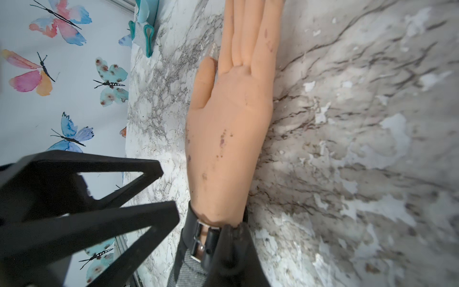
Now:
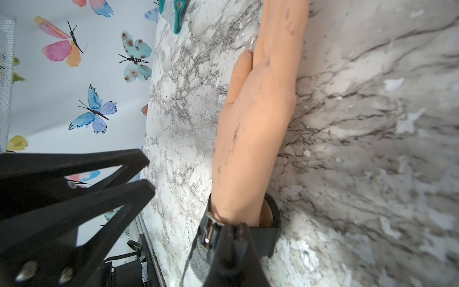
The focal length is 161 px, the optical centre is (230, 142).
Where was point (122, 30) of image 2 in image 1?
[96, 57]
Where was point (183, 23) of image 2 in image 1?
[154, 47]
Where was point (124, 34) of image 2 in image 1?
[98, 60]
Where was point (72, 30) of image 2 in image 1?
[42, 60]
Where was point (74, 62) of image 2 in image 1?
[45, 91]
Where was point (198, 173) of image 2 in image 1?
[176, 186]
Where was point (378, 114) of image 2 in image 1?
[303, 111]
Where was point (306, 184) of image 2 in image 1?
[261, 177]
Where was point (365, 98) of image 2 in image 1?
[293, 99]
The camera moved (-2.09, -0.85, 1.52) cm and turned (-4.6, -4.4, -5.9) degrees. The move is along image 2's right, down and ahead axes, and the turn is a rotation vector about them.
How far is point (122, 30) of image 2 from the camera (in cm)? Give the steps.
Match in image 1: (96, 57)
Lens distortion: small, but non-square pixels can throw off triangulation
Depth by eye: about 53.6 cm
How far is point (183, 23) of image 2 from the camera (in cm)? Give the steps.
Match in image 1: (154, 47)
Lens distortion: small, but non-square pixels can throw off triangulation
Depth by eye: about 33.5 cm
